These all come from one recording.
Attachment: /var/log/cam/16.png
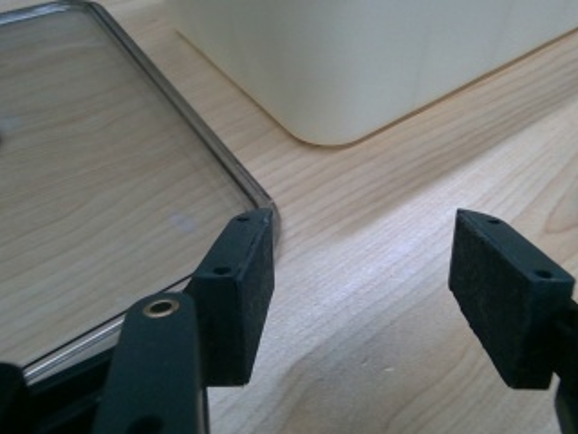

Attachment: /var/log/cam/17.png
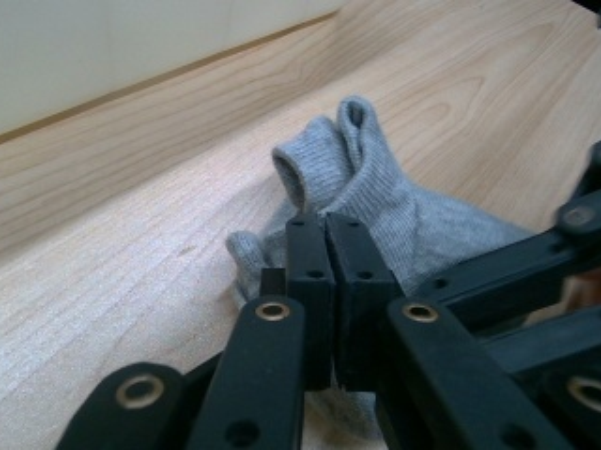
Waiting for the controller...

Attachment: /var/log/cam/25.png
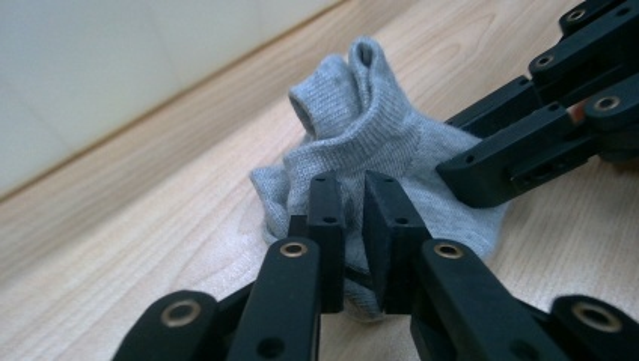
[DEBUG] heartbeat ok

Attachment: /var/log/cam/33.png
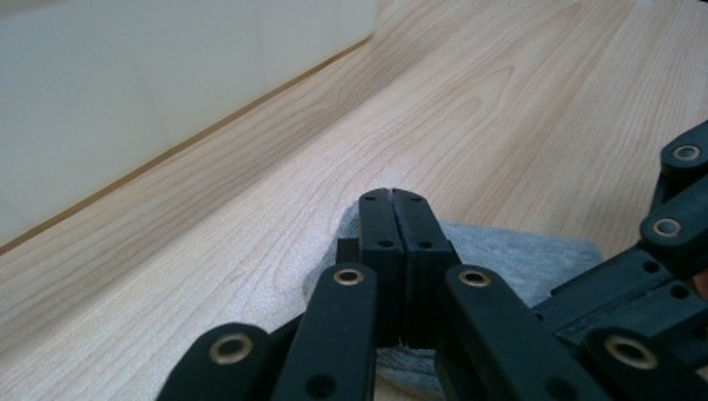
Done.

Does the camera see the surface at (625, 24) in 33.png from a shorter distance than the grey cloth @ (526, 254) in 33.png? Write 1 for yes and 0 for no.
0
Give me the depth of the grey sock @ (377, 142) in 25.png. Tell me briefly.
About 3.8 inches.
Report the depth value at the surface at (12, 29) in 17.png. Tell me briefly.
About 4.2 inches.
